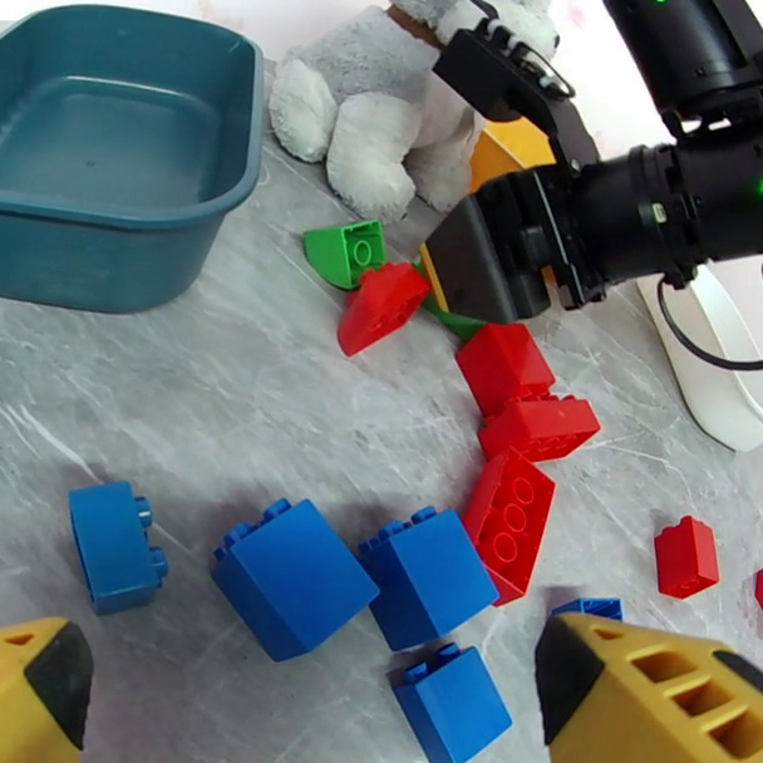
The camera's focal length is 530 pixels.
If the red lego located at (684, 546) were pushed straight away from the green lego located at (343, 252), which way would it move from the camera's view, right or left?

right

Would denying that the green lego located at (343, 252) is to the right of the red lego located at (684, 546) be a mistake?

no

